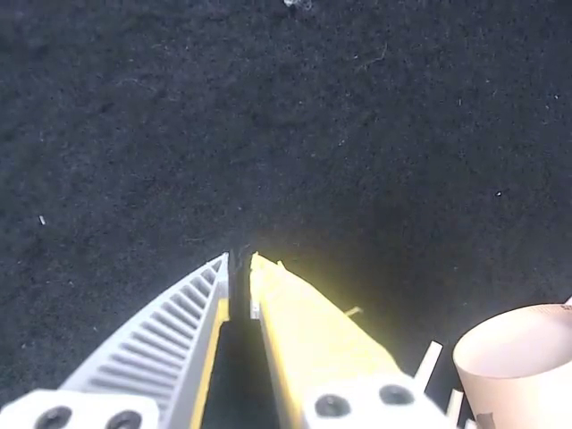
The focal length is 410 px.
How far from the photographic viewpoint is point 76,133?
13.8cm

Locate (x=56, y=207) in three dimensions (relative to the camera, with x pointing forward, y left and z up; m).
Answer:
(0.136, 0.073, 0.000)

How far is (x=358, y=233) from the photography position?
16.6 centimetres

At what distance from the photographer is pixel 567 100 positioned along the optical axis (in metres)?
0.20

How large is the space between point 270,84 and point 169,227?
0.217 feet

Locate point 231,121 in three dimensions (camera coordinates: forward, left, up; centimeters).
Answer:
(15.2, 1.6, 3.3)

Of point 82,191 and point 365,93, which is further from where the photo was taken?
point 365,93

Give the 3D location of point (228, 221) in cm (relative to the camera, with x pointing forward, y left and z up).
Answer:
(15.1, 1.8, -0.5)

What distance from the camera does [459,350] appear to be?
0.553ft

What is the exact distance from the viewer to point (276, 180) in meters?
0.16

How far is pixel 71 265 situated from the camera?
13.7 centimetres

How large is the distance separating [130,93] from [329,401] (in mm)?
118

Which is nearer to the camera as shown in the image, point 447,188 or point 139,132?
point 139,132

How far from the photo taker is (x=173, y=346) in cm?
9.3

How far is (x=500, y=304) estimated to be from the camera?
0.18m

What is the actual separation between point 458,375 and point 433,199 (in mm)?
71

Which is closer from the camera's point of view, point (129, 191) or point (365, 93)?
point (129, 191)

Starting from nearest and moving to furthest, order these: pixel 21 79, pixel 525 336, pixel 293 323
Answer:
pixel 293 323
pixel 21 79
pixel 525 336

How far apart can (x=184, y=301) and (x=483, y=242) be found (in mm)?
138

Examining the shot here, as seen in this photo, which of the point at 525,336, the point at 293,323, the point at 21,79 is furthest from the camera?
the point at 525,336

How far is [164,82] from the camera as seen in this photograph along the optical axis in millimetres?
146

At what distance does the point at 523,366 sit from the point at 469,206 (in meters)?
0.07

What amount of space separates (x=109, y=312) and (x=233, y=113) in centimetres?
8.3
